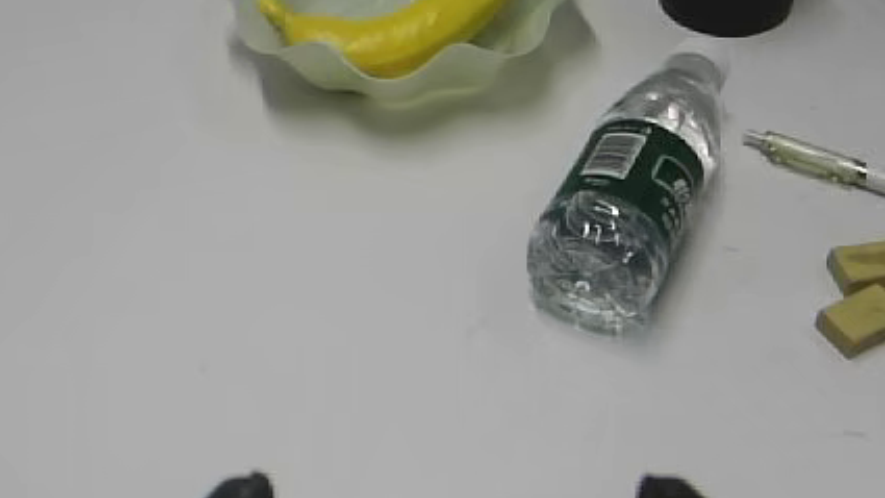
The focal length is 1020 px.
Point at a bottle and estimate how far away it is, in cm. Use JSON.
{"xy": [604, 240], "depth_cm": 41.9}
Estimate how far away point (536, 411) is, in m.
0.423
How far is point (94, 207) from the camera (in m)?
0.521
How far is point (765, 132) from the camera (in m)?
0.532
